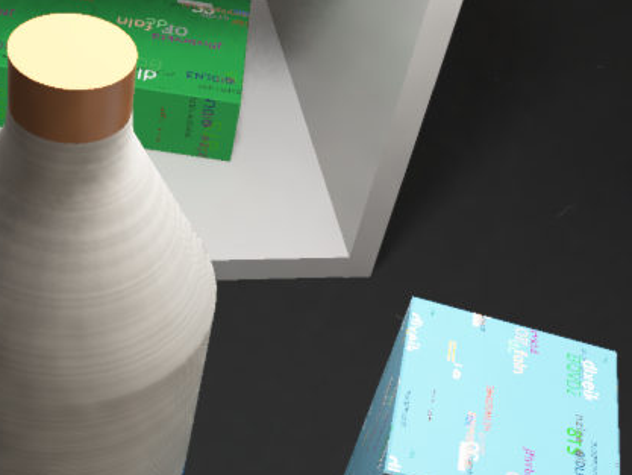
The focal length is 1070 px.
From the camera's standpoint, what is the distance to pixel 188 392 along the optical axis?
30.8cm

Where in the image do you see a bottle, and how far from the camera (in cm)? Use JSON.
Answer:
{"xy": [56, 345], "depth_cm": 26.7}

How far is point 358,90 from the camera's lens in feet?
2.041

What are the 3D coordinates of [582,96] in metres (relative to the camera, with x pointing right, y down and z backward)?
(0.207, -0.109, -0.846)

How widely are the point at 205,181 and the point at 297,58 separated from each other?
0.429 ft

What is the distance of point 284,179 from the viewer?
26.84 inches

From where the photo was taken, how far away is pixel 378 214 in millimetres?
621

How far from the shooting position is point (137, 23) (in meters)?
0.689

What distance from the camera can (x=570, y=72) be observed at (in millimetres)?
868

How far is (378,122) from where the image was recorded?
59.1cm

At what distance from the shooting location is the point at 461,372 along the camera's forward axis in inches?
13.03

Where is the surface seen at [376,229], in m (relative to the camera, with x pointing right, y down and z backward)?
(0.035, -0.004, -0.630)

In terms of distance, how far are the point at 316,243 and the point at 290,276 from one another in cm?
2.5
